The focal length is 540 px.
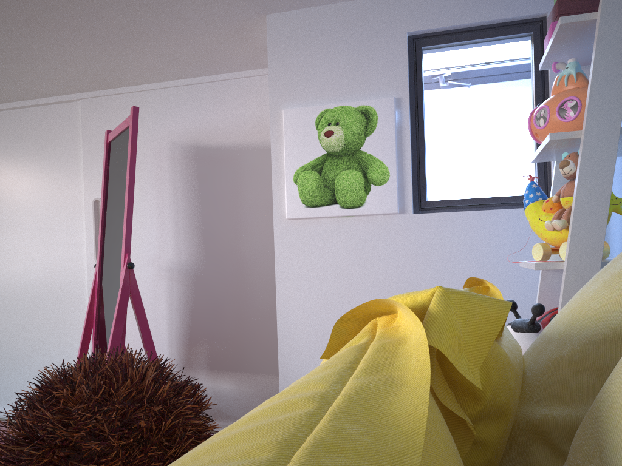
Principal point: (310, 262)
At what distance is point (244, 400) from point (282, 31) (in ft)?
5.55

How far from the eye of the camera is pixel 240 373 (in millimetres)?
2647

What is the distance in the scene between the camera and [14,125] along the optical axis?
3003 mm

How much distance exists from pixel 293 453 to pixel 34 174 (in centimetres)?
317

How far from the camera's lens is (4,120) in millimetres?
3021

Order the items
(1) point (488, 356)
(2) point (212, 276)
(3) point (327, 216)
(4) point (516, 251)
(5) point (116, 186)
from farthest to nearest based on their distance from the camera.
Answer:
(2) point (212, 276)
(5) point (116, 186)
(3) point (327, 216)
(4) point (516, 251)
(1) point (488, 356)

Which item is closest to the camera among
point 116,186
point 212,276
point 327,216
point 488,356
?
point 488,356

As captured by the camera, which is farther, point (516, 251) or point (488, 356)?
point (516, 251)

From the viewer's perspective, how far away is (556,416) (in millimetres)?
504

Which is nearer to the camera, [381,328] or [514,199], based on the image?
[381,328]

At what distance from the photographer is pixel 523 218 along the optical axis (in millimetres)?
1944

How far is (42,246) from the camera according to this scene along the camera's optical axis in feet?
9.75

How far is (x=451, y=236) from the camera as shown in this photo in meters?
2.01

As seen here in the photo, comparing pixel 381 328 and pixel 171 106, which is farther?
pixel 171 106

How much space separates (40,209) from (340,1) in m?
1.97

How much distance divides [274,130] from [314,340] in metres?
0.87

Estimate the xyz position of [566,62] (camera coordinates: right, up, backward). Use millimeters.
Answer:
(722, 565, -1521)

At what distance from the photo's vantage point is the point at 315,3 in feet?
6.95

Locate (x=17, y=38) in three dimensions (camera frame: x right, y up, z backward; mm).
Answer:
(-1306, 997, -2392)

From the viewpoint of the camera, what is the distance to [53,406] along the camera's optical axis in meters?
0.41

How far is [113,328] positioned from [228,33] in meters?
1.33

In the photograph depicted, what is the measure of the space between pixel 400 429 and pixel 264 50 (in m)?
2.40

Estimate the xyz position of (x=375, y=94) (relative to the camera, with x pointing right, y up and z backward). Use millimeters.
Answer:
(250, 648, -2076)
